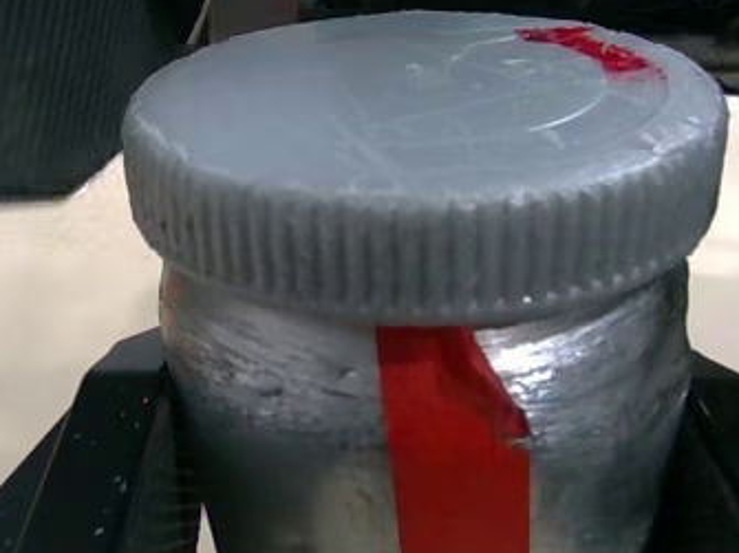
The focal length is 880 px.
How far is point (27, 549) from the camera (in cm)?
6.2
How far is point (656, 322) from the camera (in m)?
0.065
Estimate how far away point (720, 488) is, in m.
0.067
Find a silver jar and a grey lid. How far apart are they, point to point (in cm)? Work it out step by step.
Silver jar: at (490, 186), depth ≈ 5.7 cm
Grey lid: at (411, 168), depth ≈ 6.0 cm
Offset in the image plane ≈ 0.5 cm
Depth offset = 6.0 - 5.7 = 0.3 cm
Straight-line distance = √(offset in the image plane² + depth offset²) = √(0.5² + 0.3²) = 0.6 cm
